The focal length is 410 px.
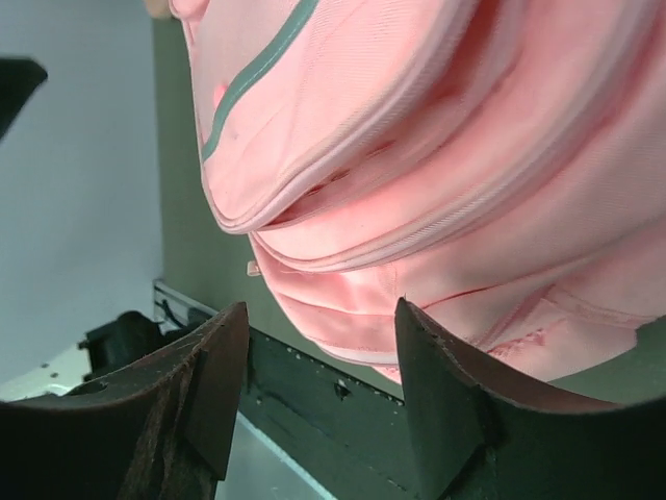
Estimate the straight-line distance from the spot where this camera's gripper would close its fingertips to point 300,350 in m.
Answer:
0.266

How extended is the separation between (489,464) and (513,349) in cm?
10.5

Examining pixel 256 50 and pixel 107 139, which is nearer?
pixel 256 50

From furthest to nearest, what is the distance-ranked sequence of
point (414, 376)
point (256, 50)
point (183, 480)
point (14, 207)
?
1. point (14, 207)
2. point (256, 50)
3. point (414, 376)
4. point (183, 480)

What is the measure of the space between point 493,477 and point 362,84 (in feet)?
0.363

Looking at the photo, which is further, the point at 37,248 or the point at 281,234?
the point at 37,248

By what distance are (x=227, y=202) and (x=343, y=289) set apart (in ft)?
0.261

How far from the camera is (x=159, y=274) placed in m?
0.802

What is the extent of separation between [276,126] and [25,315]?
0.715 meters

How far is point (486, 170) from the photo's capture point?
0.433 ft

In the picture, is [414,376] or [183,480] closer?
[183,480]

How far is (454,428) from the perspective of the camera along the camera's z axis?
0.082 m

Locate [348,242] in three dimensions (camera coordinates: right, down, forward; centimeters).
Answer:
(0.7, -0.5, 18.1)

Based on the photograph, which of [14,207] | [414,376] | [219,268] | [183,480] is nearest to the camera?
[183,480]

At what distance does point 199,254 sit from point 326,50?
19.98 inches

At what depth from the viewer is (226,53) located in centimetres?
21.8

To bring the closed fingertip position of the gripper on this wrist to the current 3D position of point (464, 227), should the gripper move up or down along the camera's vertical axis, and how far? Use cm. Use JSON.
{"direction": "up", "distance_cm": 2.9}

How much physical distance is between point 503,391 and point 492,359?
22mm

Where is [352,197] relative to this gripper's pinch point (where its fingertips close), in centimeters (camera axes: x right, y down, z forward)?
(1.2, -4.4, 2.2)

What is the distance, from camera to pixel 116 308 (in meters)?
0.759

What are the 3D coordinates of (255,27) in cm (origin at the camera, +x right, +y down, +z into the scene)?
(-3.7, -10.6, 19.1)

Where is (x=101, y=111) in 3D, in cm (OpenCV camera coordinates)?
(-40.6, -24.8, 70.7)

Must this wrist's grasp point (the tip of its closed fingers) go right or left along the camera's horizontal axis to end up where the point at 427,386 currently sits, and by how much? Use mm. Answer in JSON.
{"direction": "right", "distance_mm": 27}

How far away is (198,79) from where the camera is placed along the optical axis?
0.838 feet

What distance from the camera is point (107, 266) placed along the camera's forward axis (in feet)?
2.434

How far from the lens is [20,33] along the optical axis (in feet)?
2.066

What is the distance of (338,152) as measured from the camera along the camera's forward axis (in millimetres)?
142
